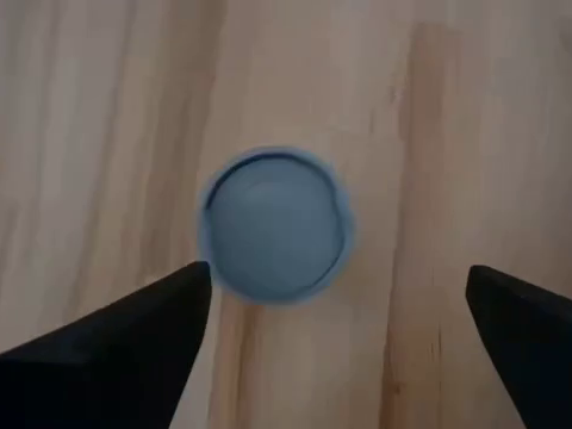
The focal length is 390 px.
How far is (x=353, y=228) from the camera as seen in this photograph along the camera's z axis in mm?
215

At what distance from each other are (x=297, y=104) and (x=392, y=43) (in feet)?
0.23

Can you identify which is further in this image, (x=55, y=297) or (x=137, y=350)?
(x=55, y=297)

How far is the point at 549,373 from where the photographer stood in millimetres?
73

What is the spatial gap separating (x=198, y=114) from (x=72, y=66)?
0.07 meters

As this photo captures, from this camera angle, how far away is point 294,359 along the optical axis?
0.693 feet

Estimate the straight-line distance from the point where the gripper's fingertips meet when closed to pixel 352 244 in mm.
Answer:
109

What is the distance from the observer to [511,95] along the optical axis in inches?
8.84

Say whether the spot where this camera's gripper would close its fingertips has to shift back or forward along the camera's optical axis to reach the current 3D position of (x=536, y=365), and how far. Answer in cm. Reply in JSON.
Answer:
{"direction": "back", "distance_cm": 3.2}

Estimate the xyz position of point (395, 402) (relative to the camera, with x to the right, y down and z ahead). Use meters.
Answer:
(0.061, 0.106, 0.211)

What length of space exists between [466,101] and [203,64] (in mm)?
155

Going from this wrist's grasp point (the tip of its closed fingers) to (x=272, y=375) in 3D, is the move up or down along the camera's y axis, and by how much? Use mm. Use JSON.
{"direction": "down", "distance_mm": 68}

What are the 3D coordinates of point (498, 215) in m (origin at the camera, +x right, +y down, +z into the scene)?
(0.126, 0.000, 0.220)

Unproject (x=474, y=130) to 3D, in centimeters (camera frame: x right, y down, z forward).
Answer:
(11.3, -5.0, 22.3)

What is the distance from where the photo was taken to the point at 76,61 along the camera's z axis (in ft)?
0.72

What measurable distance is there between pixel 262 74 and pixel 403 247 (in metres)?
0.13

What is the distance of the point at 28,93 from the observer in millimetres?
216

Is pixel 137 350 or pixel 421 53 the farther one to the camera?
pixel 421 53

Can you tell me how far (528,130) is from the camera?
0.22 m

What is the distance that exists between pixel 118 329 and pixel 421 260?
183 mm

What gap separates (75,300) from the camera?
21.0cm

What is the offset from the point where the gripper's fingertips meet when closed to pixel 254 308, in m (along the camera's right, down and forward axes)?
(-0.035, 0.031, 0.104)

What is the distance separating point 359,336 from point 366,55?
0.532ft

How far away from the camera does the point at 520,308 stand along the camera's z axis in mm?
81
